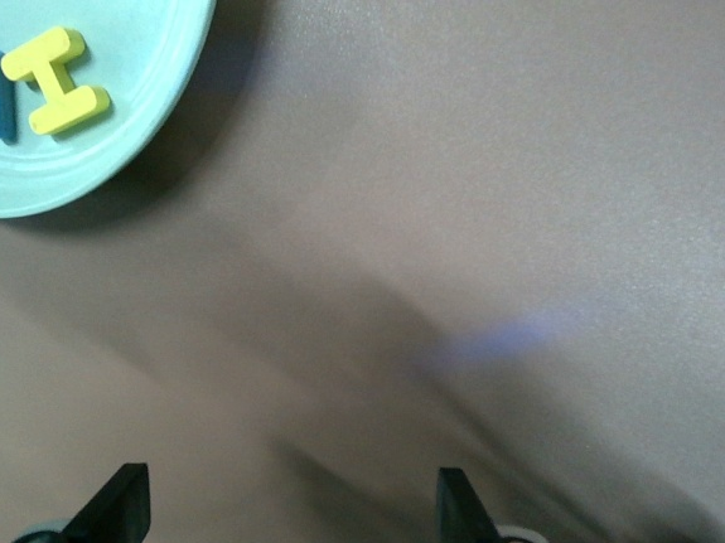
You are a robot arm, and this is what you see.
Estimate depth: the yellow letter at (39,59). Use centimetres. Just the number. 17.4
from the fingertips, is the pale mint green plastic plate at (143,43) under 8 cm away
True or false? false
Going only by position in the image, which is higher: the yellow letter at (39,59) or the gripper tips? the yellow letter at (39,59)
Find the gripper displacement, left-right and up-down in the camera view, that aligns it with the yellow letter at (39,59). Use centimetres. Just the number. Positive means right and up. -9.2, 15.0
